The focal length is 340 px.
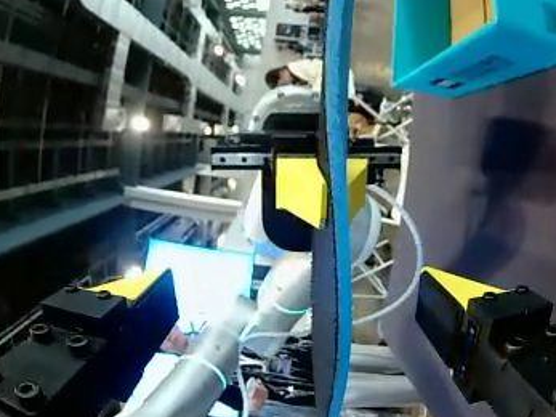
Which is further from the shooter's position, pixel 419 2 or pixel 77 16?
pixel 77 16

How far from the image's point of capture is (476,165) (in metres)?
0.523

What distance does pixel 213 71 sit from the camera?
7580 mm

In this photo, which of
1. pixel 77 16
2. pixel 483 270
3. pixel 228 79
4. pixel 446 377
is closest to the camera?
pixel 483 270

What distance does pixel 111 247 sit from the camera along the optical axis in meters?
6.510

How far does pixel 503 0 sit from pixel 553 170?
22.4 cm

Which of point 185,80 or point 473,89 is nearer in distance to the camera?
point 473,89

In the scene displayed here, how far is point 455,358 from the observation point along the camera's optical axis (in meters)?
0.081

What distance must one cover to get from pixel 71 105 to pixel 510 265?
20.955ft

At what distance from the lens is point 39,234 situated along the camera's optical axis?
14.598ft

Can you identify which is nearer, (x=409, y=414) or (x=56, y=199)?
(x=409, y=414)

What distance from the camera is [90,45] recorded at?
493.7cm

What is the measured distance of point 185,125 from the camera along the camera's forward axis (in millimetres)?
7875

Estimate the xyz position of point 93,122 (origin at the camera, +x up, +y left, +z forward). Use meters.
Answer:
(1.512, 3.608, 5.710)

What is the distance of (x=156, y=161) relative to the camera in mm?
7546

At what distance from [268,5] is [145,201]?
507.5 cm

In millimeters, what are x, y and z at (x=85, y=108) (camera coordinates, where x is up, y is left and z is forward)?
(1713, 3645, 5395)

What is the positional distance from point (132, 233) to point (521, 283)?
7.528m

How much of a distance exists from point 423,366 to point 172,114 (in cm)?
789.7

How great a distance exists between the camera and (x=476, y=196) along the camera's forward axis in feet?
1.704

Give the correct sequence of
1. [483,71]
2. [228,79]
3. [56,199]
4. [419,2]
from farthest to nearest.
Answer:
1. [228,79]
2. [56,199]
3. [419,2]
4. [483,71]

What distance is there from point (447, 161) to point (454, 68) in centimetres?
25.9

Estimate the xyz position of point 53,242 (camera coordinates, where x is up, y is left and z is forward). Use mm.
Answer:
(-751, 3811, 4845)
